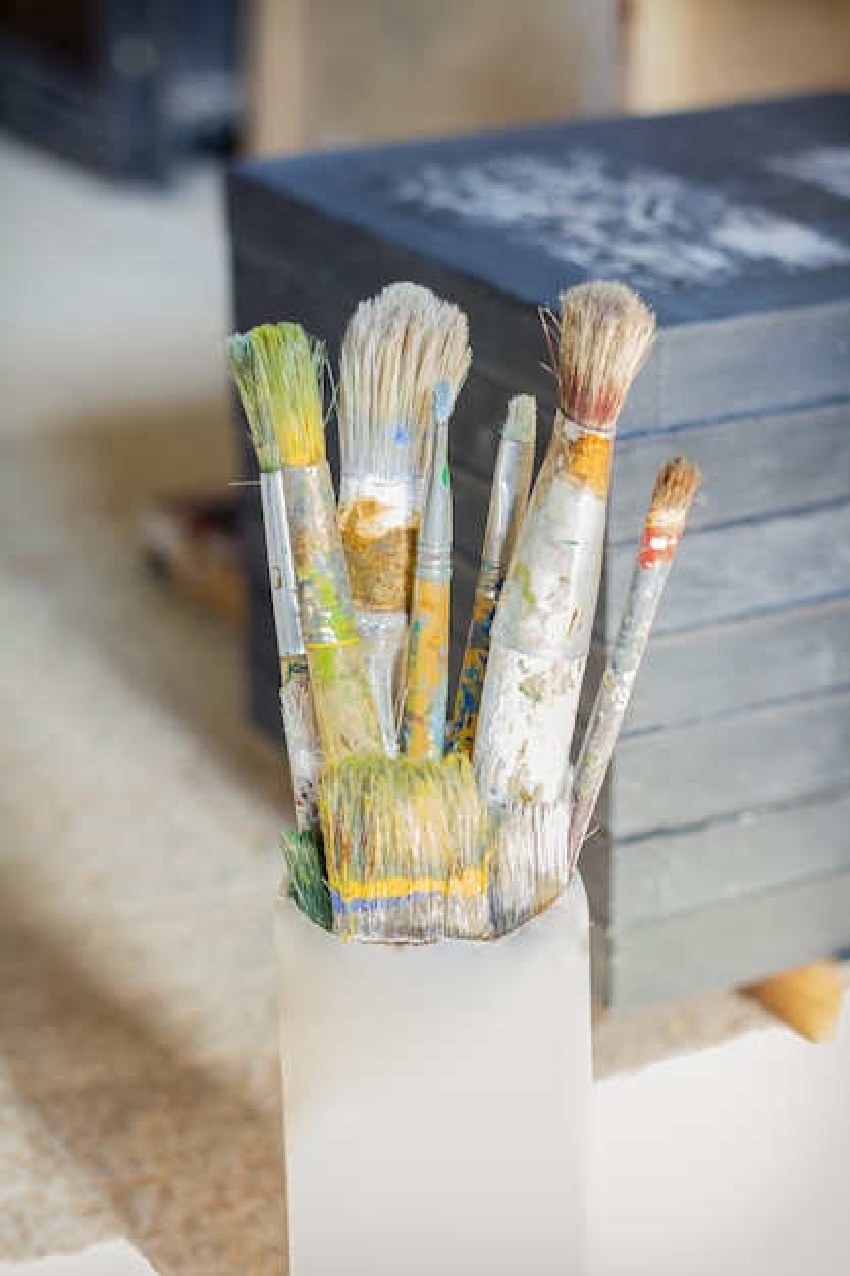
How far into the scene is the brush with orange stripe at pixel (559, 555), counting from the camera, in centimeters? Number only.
95.4
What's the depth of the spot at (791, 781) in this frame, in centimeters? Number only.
119.8
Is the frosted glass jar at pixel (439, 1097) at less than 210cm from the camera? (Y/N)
Y.
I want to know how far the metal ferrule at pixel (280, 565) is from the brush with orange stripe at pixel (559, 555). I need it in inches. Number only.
3.6
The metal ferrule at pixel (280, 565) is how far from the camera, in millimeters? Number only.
973
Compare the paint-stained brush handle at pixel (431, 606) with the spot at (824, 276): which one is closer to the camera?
paint-stained brush handle at pixel (431, 606)
